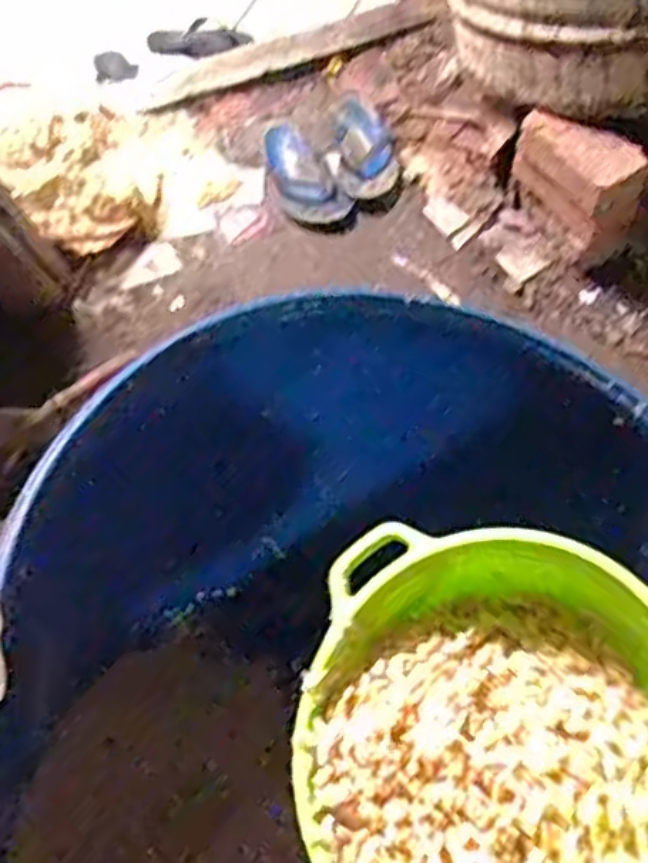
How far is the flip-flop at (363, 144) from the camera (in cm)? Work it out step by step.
Endpoints: (360, 97), (360, 207)
Physical size: about 21.1 cm
Size in pixels = 207 - 97 = 110 px
Focal length: about 890 px
Depth = focal length * physical size / size in pixels = 890 * 21.1 / 110 = 170.7 cm
